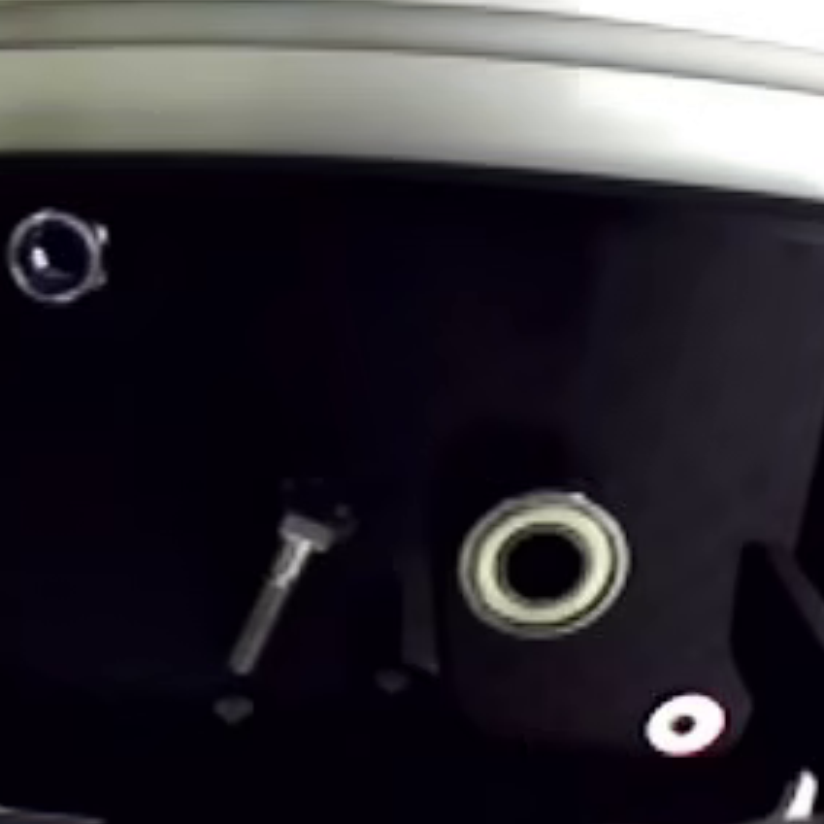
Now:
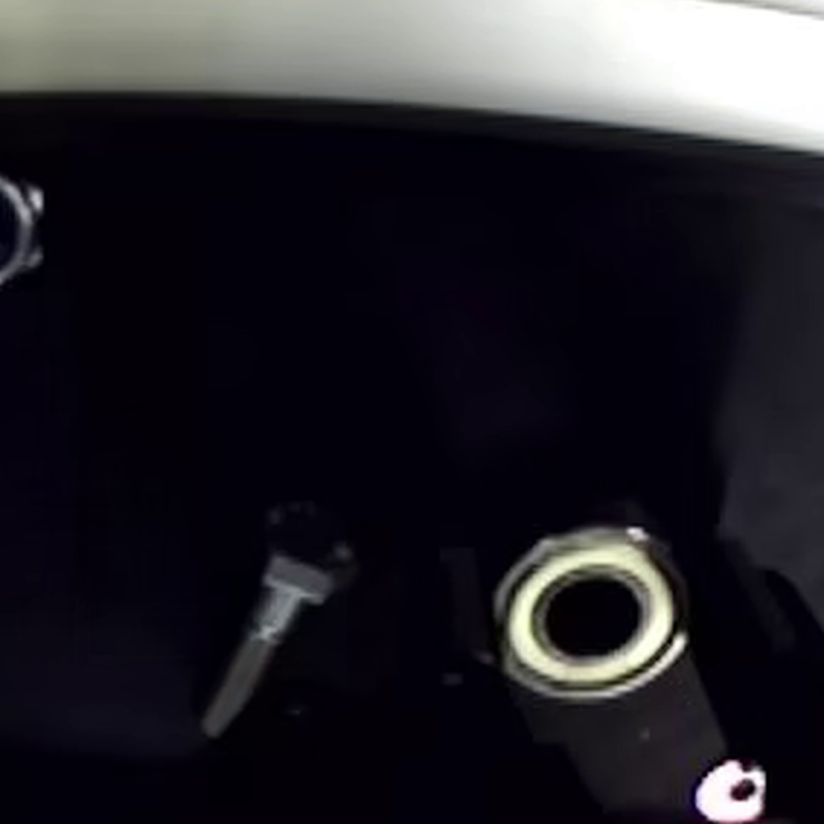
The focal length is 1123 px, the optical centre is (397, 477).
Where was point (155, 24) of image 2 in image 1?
[193, 99]
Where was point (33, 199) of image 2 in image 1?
[100, 234]
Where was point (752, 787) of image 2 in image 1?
[692, 722]
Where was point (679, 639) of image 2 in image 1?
[615, 585]
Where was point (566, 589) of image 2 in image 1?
[521, 542]
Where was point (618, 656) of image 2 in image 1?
[566, 600]
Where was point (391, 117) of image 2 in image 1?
[377, 172]
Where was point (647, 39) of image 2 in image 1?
[576, 104]
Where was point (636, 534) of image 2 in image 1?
[578, 497]
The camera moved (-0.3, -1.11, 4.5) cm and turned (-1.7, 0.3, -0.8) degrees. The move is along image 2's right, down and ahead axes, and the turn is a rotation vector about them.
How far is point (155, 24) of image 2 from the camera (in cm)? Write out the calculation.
In image 1: (193, 99)
Lens distortion: too large to triangulate
Estimated depth ~ 14.7 cm
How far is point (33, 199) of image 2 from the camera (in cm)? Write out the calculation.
In image 1: (100, 234)
Lens distortion: too large to triangulate
Estimated depth ~ 14.6 cm
